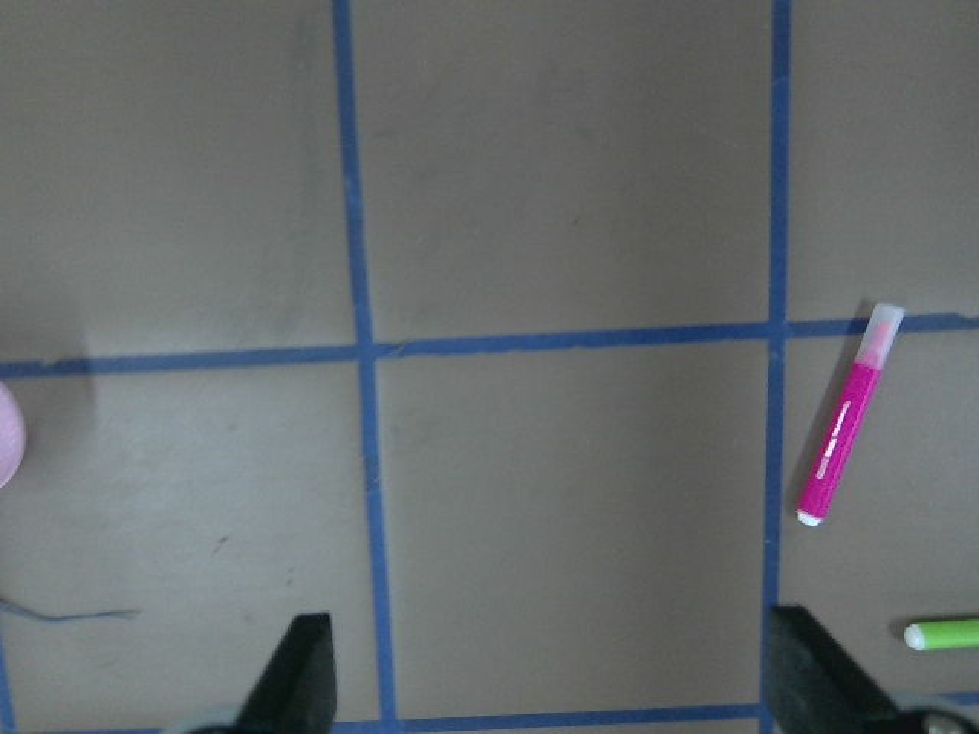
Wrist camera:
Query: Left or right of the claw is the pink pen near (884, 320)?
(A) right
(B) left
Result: A
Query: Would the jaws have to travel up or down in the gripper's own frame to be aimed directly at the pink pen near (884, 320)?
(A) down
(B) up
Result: B
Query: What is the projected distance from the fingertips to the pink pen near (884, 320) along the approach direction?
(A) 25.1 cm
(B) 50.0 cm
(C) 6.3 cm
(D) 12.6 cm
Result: A
